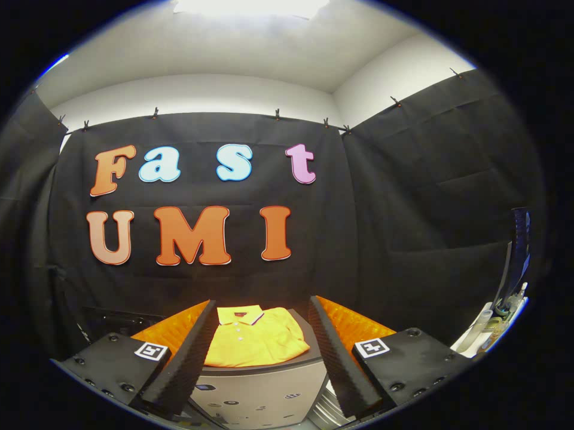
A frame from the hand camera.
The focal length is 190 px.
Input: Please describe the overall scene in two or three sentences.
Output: A wide-angle view looks past two gripper fingers with orange inner parts towards a folded yellow shirt resting on a raised surface. Behind it, black fabric is hung along the walls, and large colourful letters on it spell "Fast UMI". The upper walls and ceiling are pale, with a bright light at the top of the view.
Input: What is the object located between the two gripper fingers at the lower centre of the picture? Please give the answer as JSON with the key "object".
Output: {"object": "folded yellow polo shirt"}
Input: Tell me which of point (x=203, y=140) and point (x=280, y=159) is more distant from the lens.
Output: point (x=280, y=159)
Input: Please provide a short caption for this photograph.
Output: Robot gripper facing a folded garment
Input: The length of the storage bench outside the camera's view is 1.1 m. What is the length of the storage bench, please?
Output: 1.1 m
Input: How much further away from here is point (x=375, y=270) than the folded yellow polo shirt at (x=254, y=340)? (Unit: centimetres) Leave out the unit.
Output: 71.0
